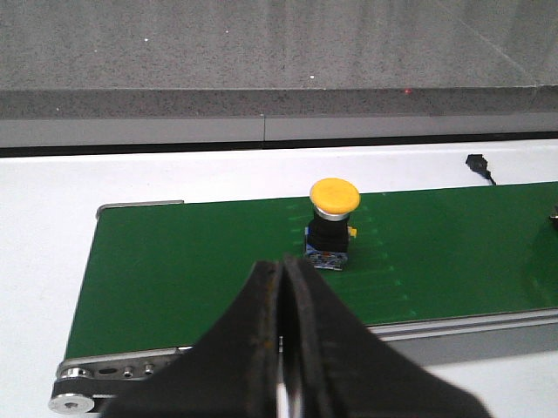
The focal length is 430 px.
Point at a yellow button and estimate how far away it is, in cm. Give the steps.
Position in the image: (336, 196)
Edge pixels: (310, 195), (359, 195)
Size in the image = 359 - 310 = 49 px
True size ≈ 3.7 cm
Depth = focal length * true size / size in the image = 430 * 3.7 / 49 = 32.5 cm
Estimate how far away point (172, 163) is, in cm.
56.9
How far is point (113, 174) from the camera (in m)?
0.55
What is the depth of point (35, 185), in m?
0.52
